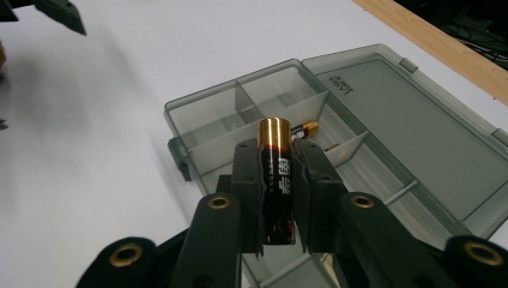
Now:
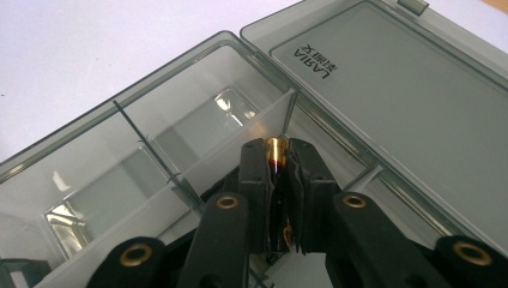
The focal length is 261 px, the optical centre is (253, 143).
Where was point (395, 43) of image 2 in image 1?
[394, 87]
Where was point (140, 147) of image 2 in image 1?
[234, 113]
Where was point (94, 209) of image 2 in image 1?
[203, 140]
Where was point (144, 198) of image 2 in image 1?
[231, 140]
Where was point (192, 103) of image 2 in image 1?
[265, 96]
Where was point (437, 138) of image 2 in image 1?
[410, 142]
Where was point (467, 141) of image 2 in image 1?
[429, 147]
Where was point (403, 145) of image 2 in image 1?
[387, 142]
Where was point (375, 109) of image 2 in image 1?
[373, 120]
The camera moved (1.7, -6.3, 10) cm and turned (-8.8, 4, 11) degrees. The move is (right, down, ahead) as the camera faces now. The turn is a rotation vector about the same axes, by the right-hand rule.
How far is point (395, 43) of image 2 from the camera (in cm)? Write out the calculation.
Same point in image 1: (394, 87)
Lens distortion: small
With the camera's turn undone = (394, 87) rotated by (8.8, -4, -11) degrees = (361, 21)
Disparity in x = 361 − 395 = -34 px
Pixels from centre = 361 − 253 = 108 px
Depth = (focal length × move right − pixels from centre × move ahead) / disparity = (261 × 1.7 − 108 × 10) / (-34) = (443.7 − 1080) / (-34) = -636.3 / (-34) = 18.7 cm
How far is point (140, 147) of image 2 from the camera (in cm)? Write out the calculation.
Same point in image 1: (234, 113)
Lens distortion: small
With the camera's turn undone = (234, 113) rotated by (8.8, -4, -11) degrees = (205, 77)
Disparity in y = 77 − 147 = -70 px
Pixels from centre = 77 − 143 = -66 px
Depth = (focal length × move down − pixels from centre × move ahead) / disparity = (261 × (-6.3) − (-66) × 10) / (-70) = (-1644.3 − (-660)) / (-70) = -984.3 / (-70) = 14.1 cm
